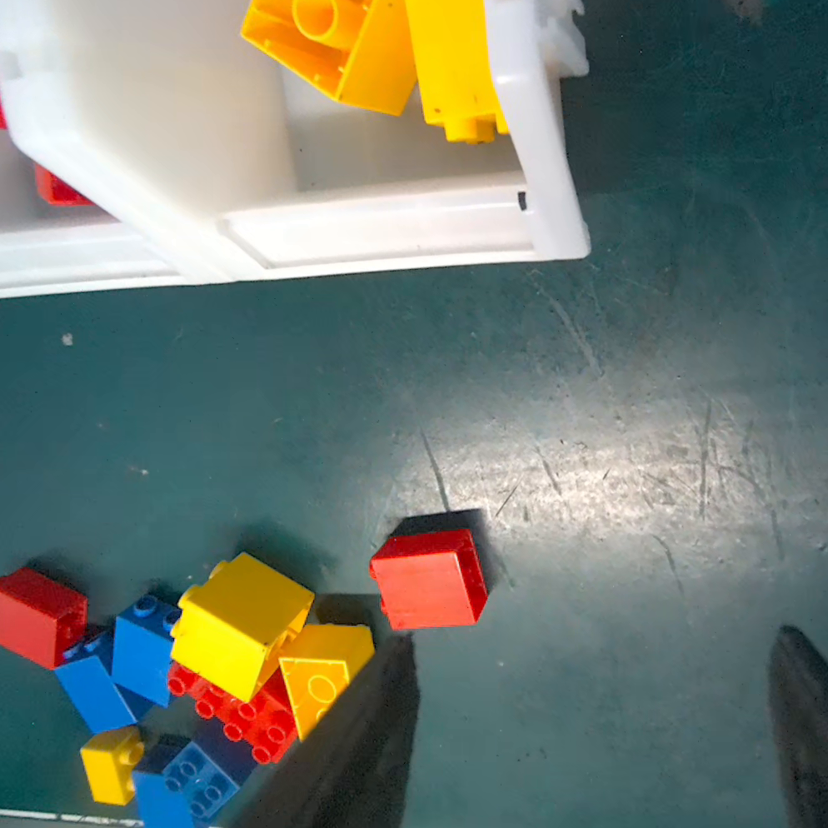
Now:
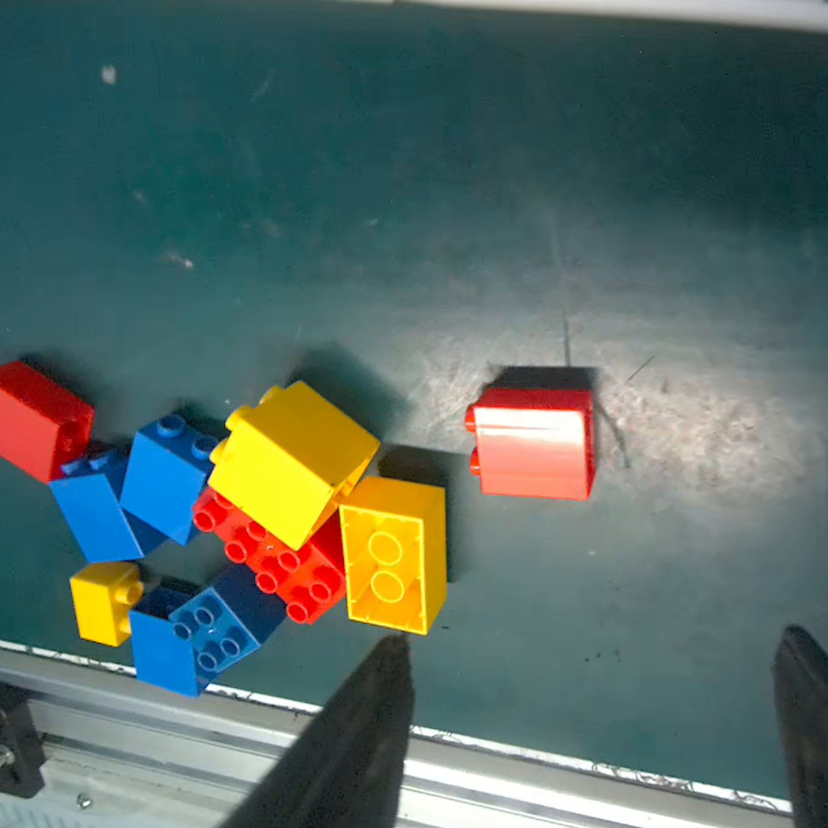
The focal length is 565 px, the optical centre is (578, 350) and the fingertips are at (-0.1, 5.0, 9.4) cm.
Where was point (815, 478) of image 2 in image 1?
[663, 574]
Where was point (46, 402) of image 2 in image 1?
[45, 601]
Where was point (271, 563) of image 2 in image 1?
[234, 715]
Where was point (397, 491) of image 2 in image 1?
[330, 636]
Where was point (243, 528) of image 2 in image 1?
[207, 688]
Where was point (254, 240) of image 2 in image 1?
[191, 446]
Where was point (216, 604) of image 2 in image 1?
[198, 756]
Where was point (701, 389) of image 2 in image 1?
[555, 513]
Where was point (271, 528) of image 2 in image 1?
[225, 687]
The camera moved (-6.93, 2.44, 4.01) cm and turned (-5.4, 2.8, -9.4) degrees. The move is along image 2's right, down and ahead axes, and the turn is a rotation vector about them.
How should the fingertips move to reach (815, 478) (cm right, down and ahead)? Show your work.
In image 1: (663, 574)
Lens distortion: small
Corrected for the turn = (663, 574) rotated by (5.4, -2.8, 9.4) degrees = (601, 522)
Disparity in x = 601 - 815 = -214 px
Pixels from centre = 601 - 578 = 23 px
Depth = (focal length × move right - pixels from centre × move ahead) / disparity = (565 × (-6.93) - 23 × 4.01) / (-214) = (-3915.45 - 92.23) / (-214) = -4007.68 / (-214) = 18.7 cm
Right of the camera ≈ 7.9 cm
Down from the camera ≈ 4.0 cm
From the fingertips = (right, down, depth) - fingertips = (7.9, 4.0, 18.7) - (-0.1, 5.0, 9.4) = (8.0, -1.0, 9.3) cm
Between the fingers? no
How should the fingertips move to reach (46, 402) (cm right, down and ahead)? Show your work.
In image 1: (45, 601)
Lens distortion: small
Corrected for the turn = (45, 601) rotated by (5.4, -2.8, 9.4) degrees = (-23, 458)
Disparity in x = -23 - 46 = -69 px
Pixels from centre = -23 - 578 = -601 px
Depth = (focal length × move right - pixels from centre × move ahead) / disparity = (565 × (-6.93) - (-601) × 4.01) / (-69) = (-3915.45 - (-2410.01)) / (-69) = -1505.44 / (-69) = 21.8 cm
Right of the camera ≈ -20.7 cm
Down from the camera ≈ 1.9 cm
From the fingertips = (right, down, depth) - fingertips = (-20.7, 1.9, 21.8) - (-0.1, 5.0, 9.4) = (-20.6, -3.1, 12.4) cm
Between the fingers? no
